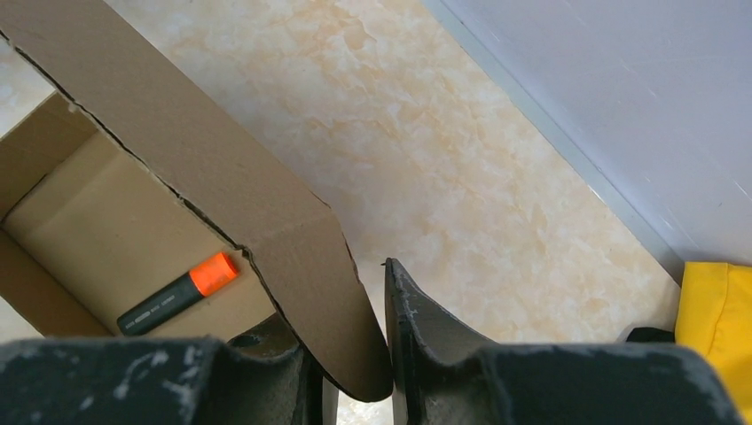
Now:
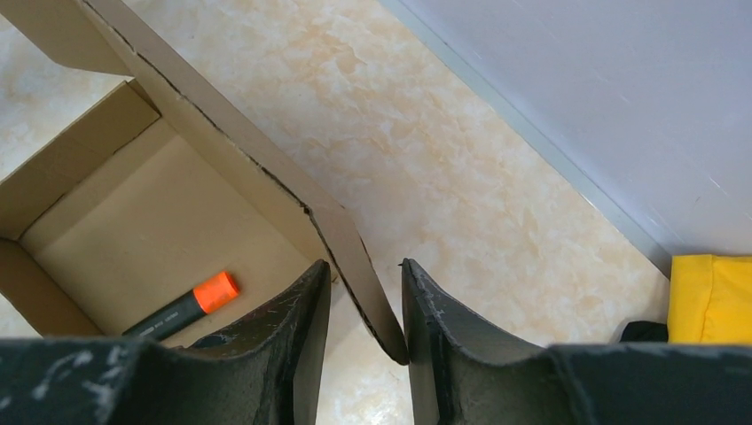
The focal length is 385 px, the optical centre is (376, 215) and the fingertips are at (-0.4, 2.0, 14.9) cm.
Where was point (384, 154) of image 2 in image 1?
[390, 138]
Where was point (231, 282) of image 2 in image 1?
[229, 263]
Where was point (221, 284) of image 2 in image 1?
[218, 266]
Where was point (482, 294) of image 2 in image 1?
[484, 291]
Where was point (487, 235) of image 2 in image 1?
[493, 230]
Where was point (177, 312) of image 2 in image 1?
[174, 295]
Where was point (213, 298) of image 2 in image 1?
[210, 280]
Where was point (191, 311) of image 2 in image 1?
[189, 294]
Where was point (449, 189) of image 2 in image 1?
[456, 179]
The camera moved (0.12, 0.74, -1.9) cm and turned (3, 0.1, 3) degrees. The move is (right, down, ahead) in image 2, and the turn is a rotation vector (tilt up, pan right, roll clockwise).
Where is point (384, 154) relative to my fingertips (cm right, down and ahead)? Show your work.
Match in image 1: (390, 138)
Lens distortion: small
Corrected for the turn = (390, 138) rotated by (-3, -0.1, -3) degrees = (386, 158)
Disparity in y = 158 − 154 = 4 px, too small to triangulate
Depth ≈ 40.3 cm
Right of the camera = (x − centre x) × depth / focal length = (384 − 376) × 40.3 / 385 = 0.8 cm
Down from the camera = (y − centre y) × depth / focal length = (154 − 215) × 40.3 / 385 = -6.4 cm
Offset = (right, down, depth) − fingertips = (0.8, -6.4, 40.3) − (-0.4, 2.0, 14.9) = (1.2, -8.4, 25.4) cm
Would the fingertips close on that exact spot? no
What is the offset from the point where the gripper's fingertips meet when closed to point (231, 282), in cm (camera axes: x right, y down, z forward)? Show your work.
Match in image 1: (229, 263)
Lens distortion: small
Corrected for the turn = (229, 263) rotated by (-3, -0.1, -3) degrees = (230, 291)
Disparity in y = 291 − 282 = 9 px, too small to triangulate
Depth ≈ 35.5 cm
Right of the camera = (x − centre x) × depth / focal length = (231 − 376) × 35.5 / 385 = -13.4 cm
Down from the camera = (y − centre y) × depth / focal length = (282 − 215) × 35.5 / 385 = 6.2 cm
Offset = (right, down, depth) − fingertips = (-13.4, 6.2, 35.5) − (-0.4, 2.0, 14.9) = (-13.0, 4.2, 20.6) cm
Would the fingertips close on that exact spot? no
